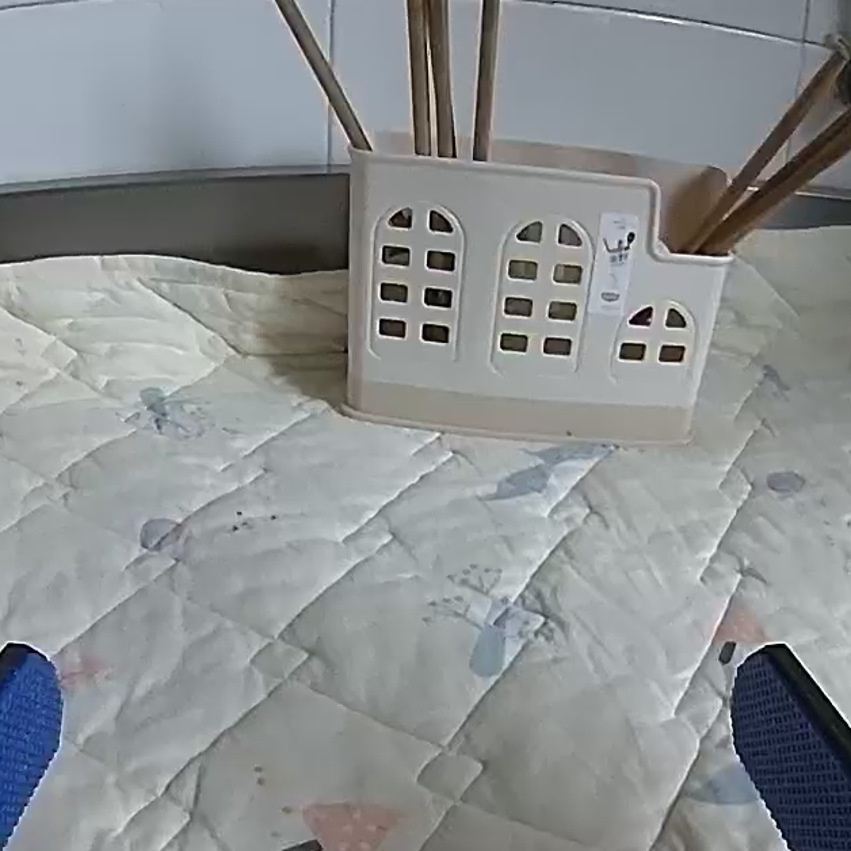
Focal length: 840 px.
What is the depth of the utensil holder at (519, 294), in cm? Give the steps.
True size ≈ 18.7 cm
Edges: (352, 281), (719, 299)
Apparent size = √((719 − 352)² + (299 − 281)²) = 367 px
Depth = focal length × true size ÷ apparent size = 840 × 18.7 ÷ 367 = 42.8 cm
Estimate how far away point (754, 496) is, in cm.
39.5
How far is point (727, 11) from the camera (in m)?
0.482
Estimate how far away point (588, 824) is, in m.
0.230
